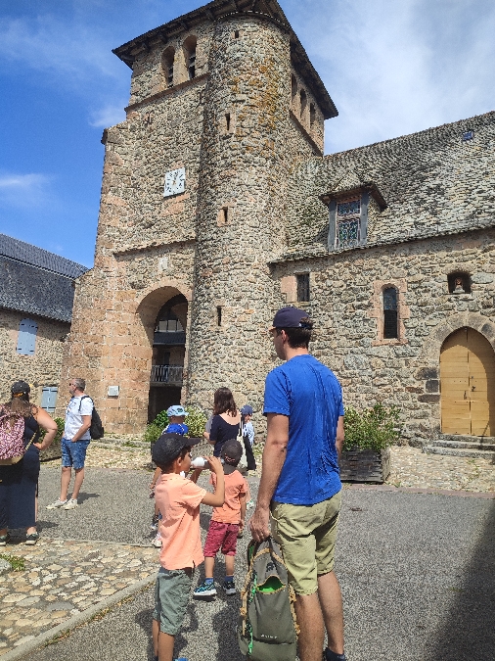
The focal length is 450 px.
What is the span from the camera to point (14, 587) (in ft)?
11.9

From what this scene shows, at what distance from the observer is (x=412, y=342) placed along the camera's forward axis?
11922 millimetres

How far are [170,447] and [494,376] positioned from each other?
10.5 metres

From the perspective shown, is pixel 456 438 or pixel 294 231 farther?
pixel 294 231

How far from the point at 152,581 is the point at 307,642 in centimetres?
189

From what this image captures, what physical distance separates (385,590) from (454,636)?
709 mm

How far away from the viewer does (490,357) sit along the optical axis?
1109cm

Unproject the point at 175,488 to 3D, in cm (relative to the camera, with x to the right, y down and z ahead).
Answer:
(-43, 94, 270)

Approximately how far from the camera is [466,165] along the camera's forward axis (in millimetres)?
13781

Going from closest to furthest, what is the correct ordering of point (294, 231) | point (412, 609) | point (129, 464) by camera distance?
point (412, 609), point (129, 464), point (294, 231)

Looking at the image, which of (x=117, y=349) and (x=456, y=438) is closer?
(x=456, y=438)

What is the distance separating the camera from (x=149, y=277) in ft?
53.6

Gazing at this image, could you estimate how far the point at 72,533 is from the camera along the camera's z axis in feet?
16.7

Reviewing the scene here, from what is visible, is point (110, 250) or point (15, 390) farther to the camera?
point (110, 250)

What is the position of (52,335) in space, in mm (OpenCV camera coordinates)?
(-10215, 256, 23578)

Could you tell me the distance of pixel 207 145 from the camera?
15398 millimetres

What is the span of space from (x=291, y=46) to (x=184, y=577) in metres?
19.4

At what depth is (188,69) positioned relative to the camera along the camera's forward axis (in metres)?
18.0

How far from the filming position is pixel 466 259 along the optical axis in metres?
11.5

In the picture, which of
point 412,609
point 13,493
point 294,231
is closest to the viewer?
point 412,609

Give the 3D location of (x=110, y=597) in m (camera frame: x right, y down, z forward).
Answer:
(-1.01, 1.97, 3.32)

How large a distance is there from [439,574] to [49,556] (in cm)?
359

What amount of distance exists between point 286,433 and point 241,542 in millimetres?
3200
